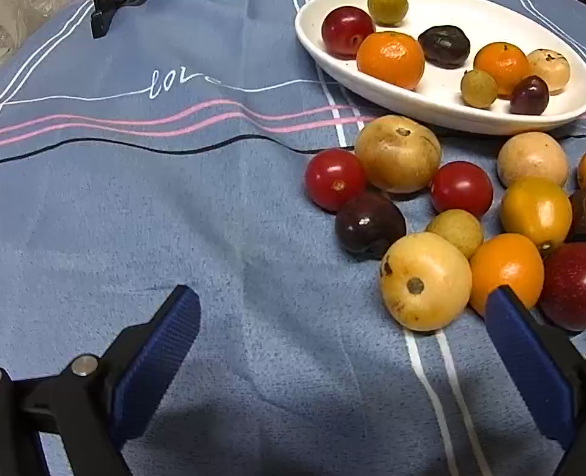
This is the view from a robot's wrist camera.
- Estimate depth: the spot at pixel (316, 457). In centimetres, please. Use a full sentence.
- In camera coordinates, the spot at pixel (316, 457) has a depth of 11.8 cm.
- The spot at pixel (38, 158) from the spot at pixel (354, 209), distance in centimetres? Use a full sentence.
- The actual distance between the spot at pixel (38, 158) and the spot at pixel (354, 209) is close to 21.2 cm.
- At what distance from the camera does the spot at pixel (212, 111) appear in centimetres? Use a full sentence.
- The range from the camera to the spot at pixel (212, 111) is 22.8 cm.
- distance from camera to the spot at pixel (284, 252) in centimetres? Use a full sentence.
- The picture puts the spot at pixel (284, 252) at a depth of 17.5 cm.
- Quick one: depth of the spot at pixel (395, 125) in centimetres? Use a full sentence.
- From where the picture was taken, the spot at pixel (395, 125) is about 18.5 cm away.
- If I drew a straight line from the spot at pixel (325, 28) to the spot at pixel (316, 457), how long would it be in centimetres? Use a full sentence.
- Going straight from the spot at pixel (325, 28) to the spot at pixel (316, 457) covers 27.0 cm.
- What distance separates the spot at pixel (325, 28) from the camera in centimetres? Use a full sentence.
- The distance from the camera to the spot at pixel (325, 28) comes out to 25.0 cm.
